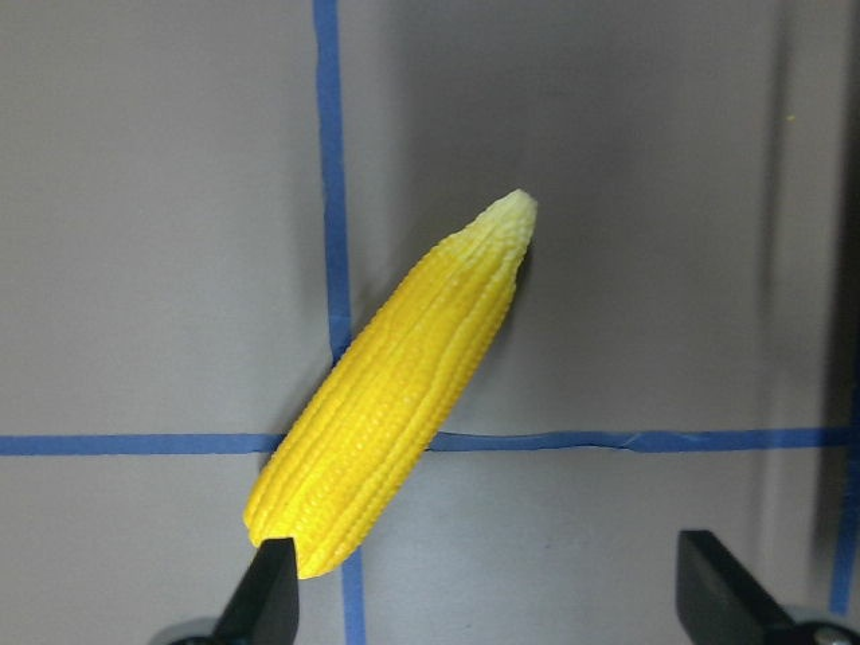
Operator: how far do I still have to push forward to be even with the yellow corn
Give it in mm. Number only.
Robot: 86
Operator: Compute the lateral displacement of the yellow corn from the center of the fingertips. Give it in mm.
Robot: left: 27
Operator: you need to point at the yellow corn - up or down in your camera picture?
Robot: up
